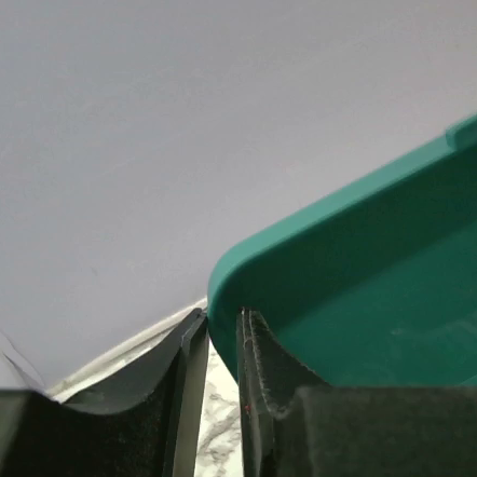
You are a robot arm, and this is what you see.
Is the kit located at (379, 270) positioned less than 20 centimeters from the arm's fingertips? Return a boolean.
true
